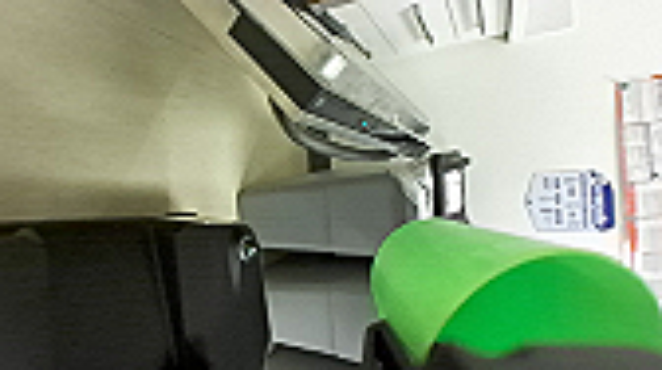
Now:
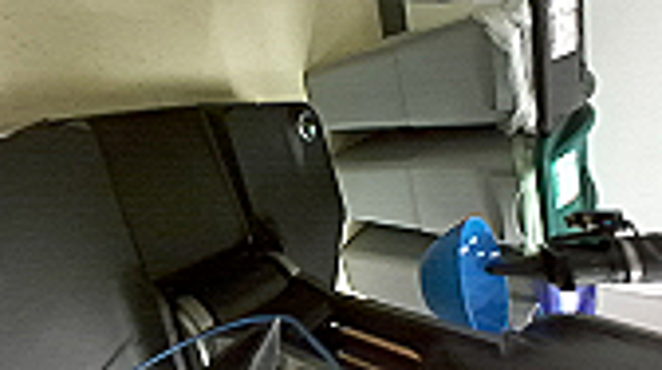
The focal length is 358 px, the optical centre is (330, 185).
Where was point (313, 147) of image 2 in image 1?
[249, 271]
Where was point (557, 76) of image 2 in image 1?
hidden
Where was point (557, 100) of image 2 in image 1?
hidden
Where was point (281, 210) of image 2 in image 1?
[212, 332]
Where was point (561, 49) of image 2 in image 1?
[452, 208]
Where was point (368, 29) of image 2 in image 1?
[295, 164]
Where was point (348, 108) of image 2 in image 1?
[277, 230]
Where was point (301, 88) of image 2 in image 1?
[234, 205]
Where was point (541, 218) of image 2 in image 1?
hidden
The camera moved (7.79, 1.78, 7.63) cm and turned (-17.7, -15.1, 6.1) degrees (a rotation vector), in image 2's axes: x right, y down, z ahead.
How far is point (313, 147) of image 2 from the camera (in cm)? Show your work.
In image 1: (249, 271)
Lens distortion: small
Without the rotation = (249, 271) rotated by (17.7, 15.1, -6.1) degrees = (349, 160)
Shift in x = 349 - 313 = 36 px
Pixels from centre = 349 - 330 = 19 px
Depth = (focal length * move right - pixels from centre * move ahead) / shift = (358 * 7.79 - 19 * 7.63) / 36 = (2788.82 - 144.97) / 36 = 2643.85 / 36 = 73.4 cm
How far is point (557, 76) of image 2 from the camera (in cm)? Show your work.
In image 1: hidden, so can't triangulate
Depth by eye: about 70.3 cm
